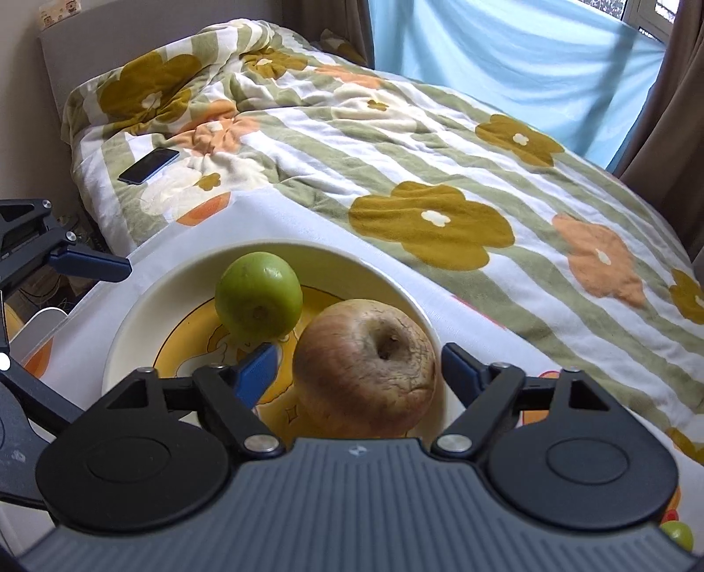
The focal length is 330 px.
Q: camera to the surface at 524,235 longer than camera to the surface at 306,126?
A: No.
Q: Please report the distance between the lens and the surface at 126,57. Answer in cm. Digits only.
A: 69.1
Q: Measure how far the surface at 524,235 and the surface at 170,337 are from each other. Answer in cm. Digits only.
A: 60.5
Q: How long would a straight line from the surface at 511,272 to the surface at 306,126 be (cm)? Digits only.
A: 59.7
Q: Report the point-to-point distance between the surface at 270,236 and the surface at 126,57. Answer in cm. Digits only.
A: 103.7
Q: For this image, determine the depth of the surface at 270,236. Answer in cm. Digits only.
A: 26.8
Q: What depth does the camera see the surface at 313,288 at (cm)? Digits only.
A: 22.5
